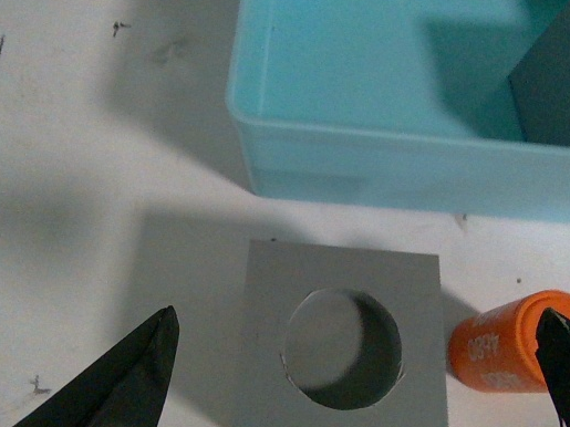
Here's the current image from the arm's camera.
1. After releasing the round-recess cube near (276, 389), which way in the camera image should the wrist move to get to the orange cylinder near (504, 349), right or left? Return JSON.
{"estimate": "right"}
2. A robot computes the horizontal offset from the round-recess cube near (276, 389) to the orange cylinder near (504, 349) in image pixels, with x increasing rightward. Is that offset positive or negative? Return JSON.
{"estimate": "positive"}
